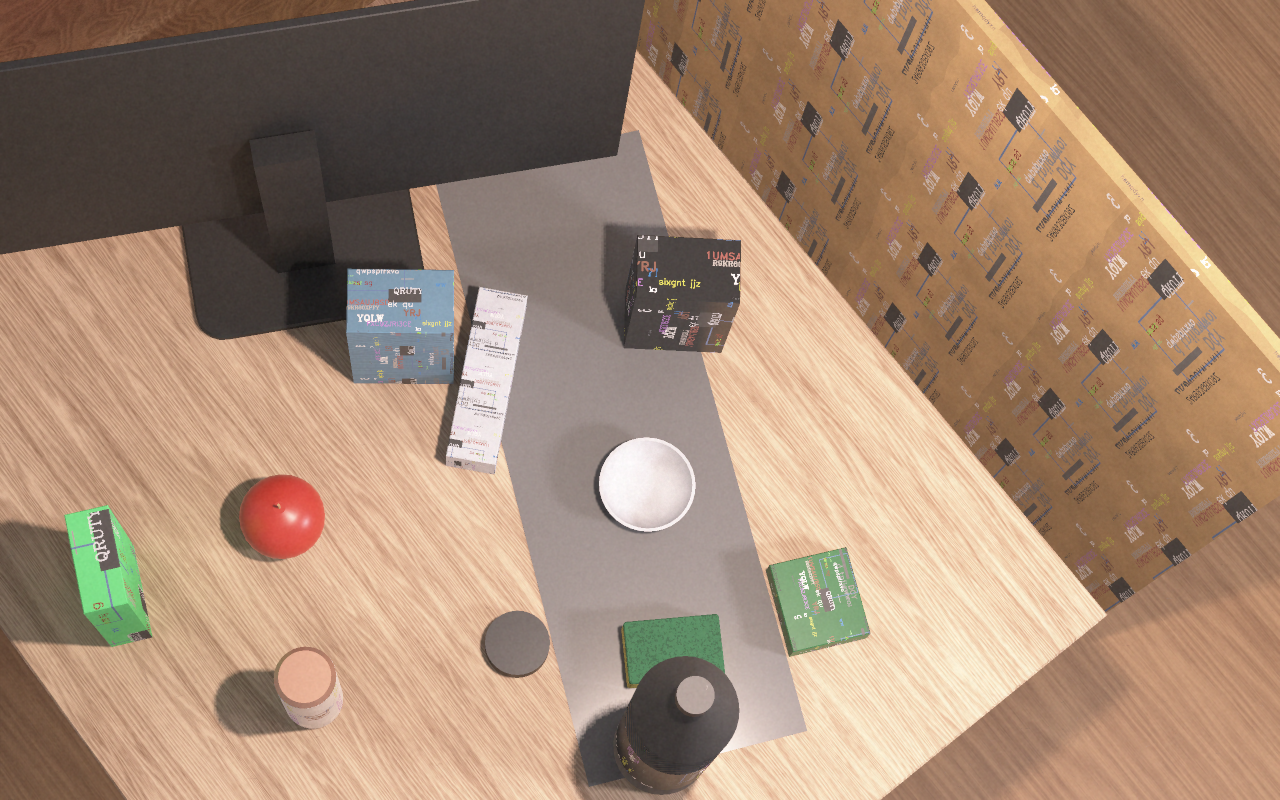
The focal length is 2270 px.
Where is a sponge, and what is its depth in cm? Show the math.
Position in the image: (669, 642)
Edges: (624, 655), (721, 645)
Size in the image = sqrt((721 - 624)^2 + (655 - 645)^2) = 98 px
Actual size: about 8.9 cm
Depth = focal length * actual size / size in the image = 2270 * 8.9 / 98 = 206.2 cm
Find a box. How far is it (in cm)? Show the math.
Position in the image: (401, 326)
Edges: (346, 326), (453, 326)
Size in the image = 453 - 346 = 107 px
Actual size: about 9.4 cm
Depth = focal length * actual size / size in the image = 2270 * 9.4 / 107 = 199.4 cm
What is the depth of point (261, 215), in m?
2.18
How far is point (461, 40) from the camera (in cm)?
181.3
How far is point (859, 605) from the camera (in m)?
2.10
